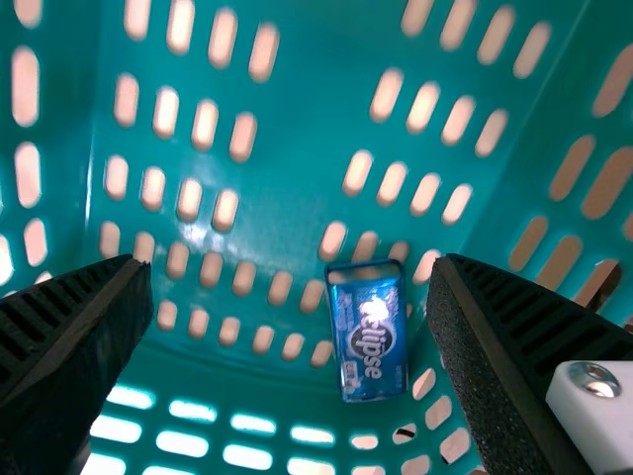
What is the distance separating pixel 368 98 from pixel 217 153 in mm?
75

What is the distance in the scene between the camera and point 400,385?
21.1 cm

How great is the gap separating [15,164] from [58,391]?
0.111 m

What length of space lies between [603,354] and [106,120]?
19.5 centimetres

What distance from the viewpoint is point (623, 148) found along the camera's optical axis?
0.446 feet

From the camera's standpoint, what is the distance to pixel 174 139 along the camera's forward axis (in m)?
0.180

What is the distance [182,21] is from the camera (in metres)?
0.160

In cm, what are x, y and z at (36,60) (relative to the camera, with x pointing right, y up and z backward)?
(-9.9, 6.0, -13.5)

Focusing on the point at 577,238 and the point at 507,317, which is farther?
the point at 577,238

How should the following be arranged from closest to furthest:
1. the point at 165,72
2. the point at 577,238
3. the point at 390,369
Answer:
1. the point at 577,238
2. the point at 165,72
3. the point at 390,369

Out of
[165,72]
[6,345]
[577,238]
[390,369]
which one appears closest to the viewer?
[6,345]

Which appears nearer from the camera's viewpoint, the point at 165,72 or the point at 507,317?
the point at 507,317

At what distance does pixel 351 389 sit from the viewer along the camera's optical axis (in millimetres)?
209

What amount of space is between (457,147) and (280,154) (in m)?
0.085

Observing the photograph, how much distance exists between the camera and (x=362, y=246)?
0.203m

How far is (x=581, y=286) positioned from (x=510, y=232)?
0.042 m

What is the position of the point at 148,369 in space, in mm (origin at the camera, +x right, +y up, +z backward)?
(-94, -77, -215)

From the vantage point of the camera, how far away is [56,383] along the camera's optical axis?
0.231 ft

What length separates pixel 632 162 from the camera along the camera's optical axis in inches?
5.21

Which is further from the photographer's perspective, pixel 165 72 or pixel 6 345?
pixel 165 72

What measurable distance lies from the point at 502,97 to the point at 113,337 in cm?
18.0

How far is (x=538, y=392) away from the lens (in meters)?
0.067

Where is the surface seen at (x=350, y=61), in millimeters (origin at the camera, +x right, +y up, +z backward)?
(15, 74, -168)
